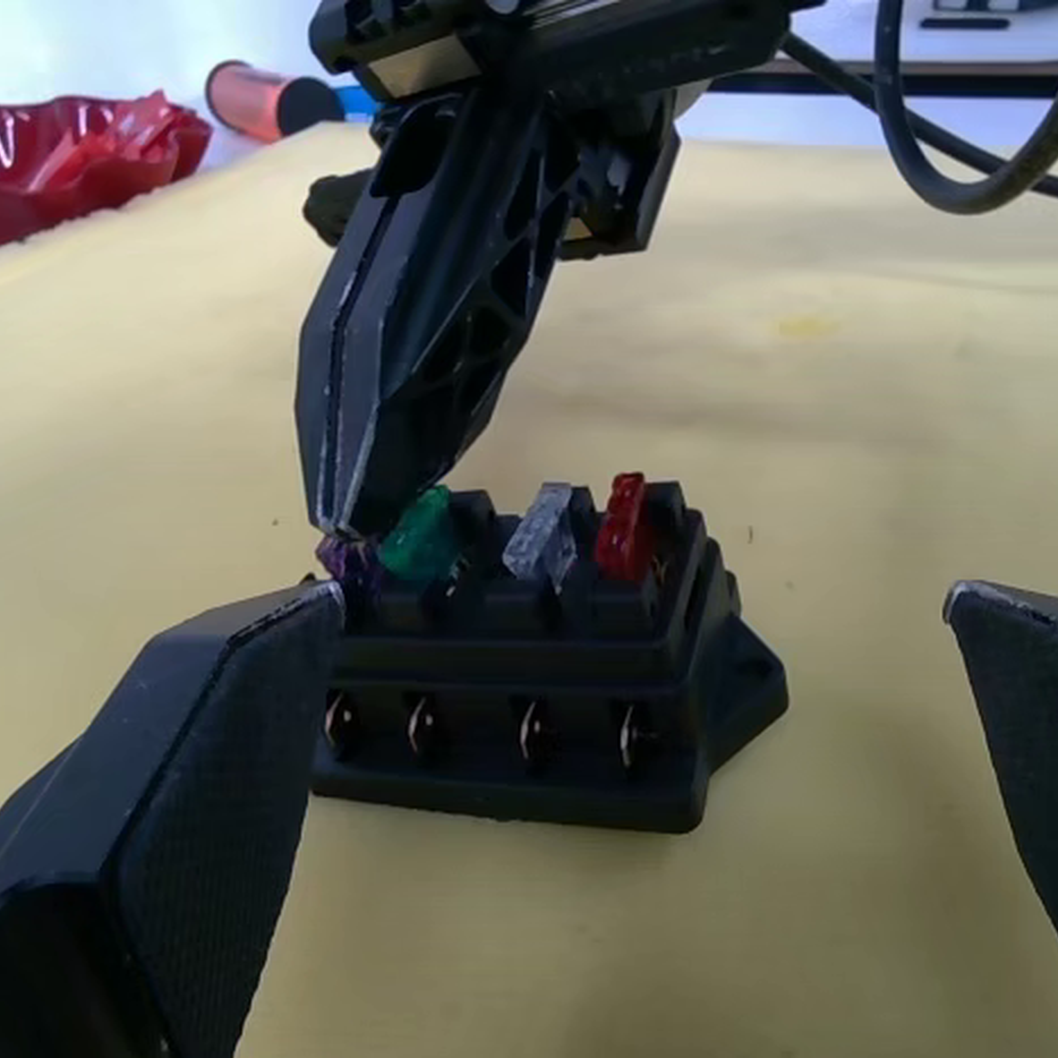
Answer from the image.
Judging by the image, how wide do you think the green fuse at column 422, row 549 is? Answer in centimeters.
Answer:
1.1
